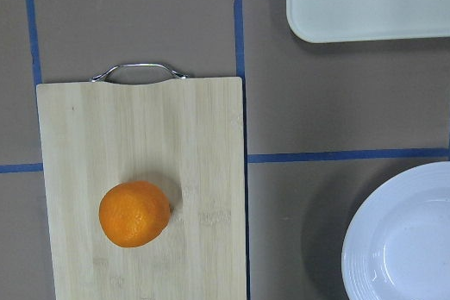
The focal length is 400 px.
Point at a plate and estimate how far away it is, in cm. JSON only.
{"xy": [417, 255], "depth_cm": 47.6}
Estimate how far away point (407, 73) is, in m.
0.448
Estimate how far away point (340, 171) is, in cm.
47.2
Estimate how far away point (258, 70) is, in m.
0.459
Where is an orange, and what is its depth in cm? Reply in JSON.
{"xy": [134, 209], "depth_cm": 41.9}
